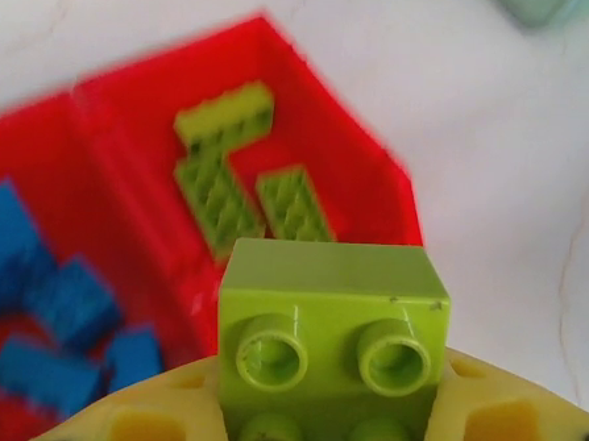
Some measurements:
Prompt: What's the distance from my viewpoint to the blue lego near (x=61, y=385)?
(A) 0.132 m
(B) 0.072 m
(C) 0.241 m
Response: C

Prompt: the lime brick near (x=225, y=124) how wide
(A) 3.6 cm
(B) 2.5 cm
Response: A

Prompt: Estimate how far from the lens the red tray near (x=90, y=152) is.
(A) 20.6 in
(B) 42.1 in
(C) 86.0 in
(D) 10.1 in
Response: D

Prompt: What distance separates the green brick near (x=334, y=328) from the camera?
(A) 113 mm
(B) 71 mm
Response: B

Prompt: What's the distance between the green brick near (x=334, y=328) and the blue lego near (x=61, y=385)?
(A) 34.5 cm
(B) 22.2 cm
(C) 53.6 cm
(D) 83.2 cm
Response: B

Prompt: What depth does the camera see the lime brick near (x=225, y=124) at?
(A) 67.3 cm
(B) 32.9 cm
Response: B

